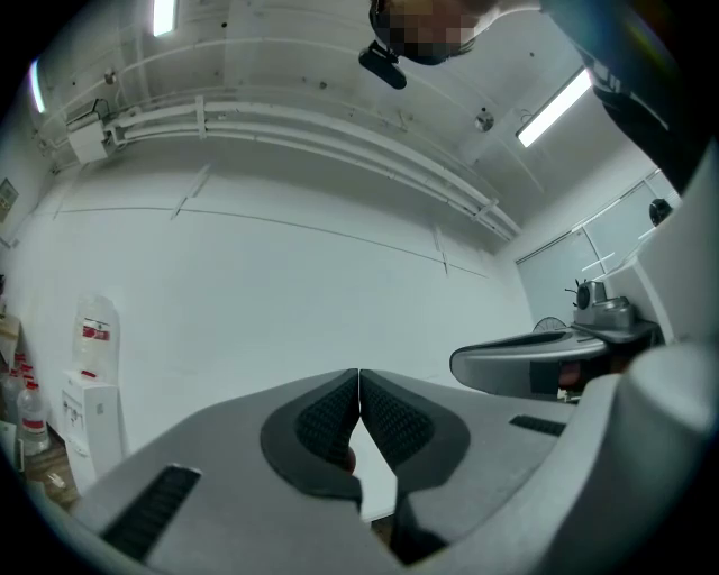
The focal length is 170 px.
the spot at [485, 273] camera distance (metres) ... 2.01
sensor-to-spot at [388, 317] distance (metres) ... 1.21
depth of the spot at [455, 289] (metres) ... 1.61
